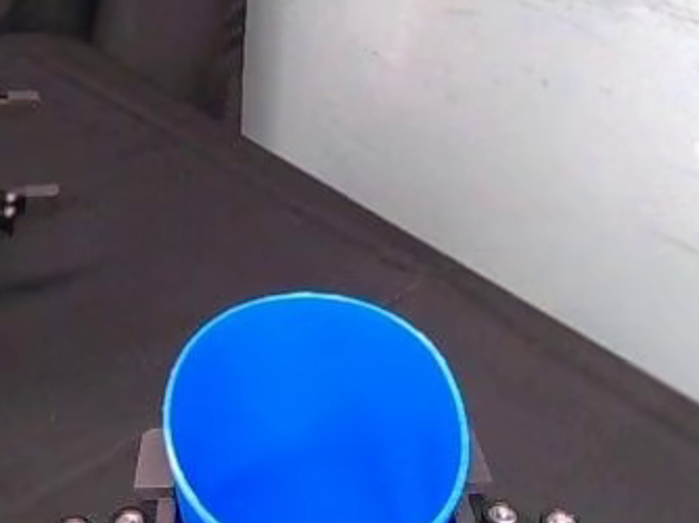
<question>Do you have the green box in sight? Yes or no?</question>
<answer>No.</answer>
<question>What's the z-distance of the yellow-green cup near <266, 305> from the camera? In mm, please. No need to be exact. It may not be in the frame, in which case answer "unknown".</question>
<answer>unknown</answer>
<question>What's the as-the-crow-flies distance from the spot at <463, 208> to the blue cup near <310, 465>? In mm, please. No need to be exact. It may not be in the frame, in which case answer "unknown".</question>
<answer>754 millimeters.</answer>
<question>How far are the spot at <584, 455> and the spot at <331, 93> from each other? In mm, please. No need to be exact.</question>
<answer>666 millimeters.</answer>
